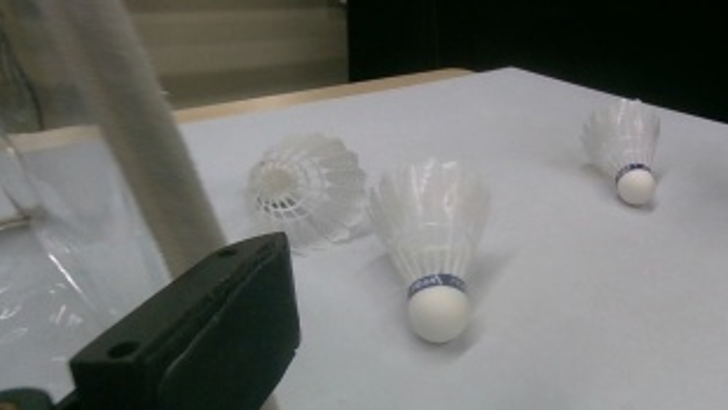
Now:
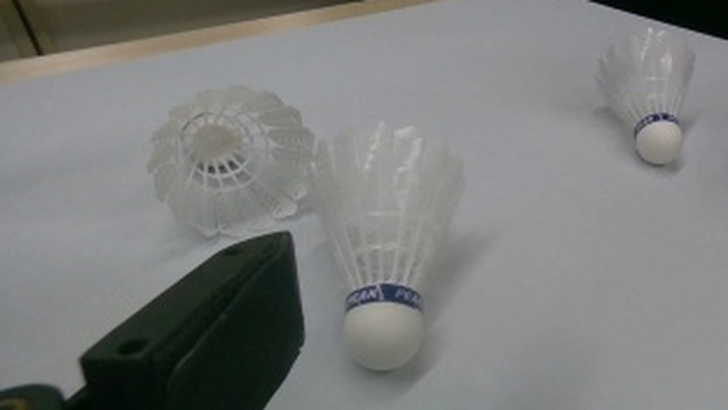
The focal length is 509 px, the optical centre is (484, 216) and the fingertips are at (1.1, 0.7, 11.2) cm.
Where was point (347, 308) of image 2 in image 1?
[410, 294]
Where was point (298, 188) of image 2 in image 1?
[350, 218]
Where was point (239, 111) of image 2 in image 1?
[304, 156]
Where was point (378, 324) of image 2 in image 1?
[436, 303]
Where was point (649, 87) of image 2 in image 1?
[626, 144]
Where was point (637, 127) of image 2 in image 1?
[618, 175]
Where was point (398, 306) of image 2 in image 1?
[452, 289]
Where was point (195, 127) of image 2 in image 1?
[262, 171]
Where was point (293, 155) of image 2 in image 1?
[346, 192]
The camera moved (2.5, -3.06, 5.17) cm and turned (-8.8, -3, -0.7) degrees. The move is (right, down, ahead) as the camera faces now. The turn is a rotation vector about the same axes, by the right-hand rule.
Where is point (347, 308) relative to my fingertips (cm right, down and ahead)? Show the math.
Match in image 1: (410, 294)
Lens distortion: small
Without the rotation = (410, 294) rotated by (8.8, 3, 0.7) degrees = (437, 214)
Disparity in y = 214 - 308 = -94 px
Pixels from centre = 214 - 216 = -2 px
Depth = (focal length · move down - pixels from centre · move ahead) / disparity = (509 · (-3.06) - (-2) · 5.17) / (-94) = (-1557.54 - (-10.34)) / (-94) = -1547.2 / (-94) = 16.5 cm
Right of the camera = (x - centre x) · depth / focal length = (347 - 484) · 16.5 / 509 = -4.4 cm
Down from the camera = (y - centre y) · depth / focal length = (308 - 216) · 16.5 / 509 = 3.0 cm
Offset = (right, down, depth) - fingertips = (-4.4, 3.0, 16.5) - (1.1, 0.7, 11.2) = (-5.5, 2.3, 5.3) cm
Between the fingers? no
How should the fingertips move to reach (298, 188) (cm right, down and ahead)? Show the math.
Match in image 1: (350, 218)
Lens distortion: small
Without the rotation = (350, 218) rotated by (8.8, 3, 0.7) degrees = (377, 138)
Disparity in x = 377 - 298 = 79 px
Pixels from centre = 377 - 484 = -107 px
Depth = (focal length · move right - pixels from centre · move ahead) / disparity = (509 · 2.5 - (-107) · 5.17) / 79 = (1272.5 - (-553.19)) / 79 = 1825.69 / 79 = 23.1 cm
Right of the camera = (x - centre x) · depth / focal length = (298 - 484) · 23.1 / 509 = -8.4 cm
Down from the camera = (y - centre y) · depth / focal length = (188 - 216) · 23.1 / 509 = -1.3 cm
Offset = (right, down, depth) - fingertips = (-8.4, -1.3, 23.1) - (1.1, 0.7, 11.2) = (-9.5, -2.0, 11.9) cm
Between the fingers? no
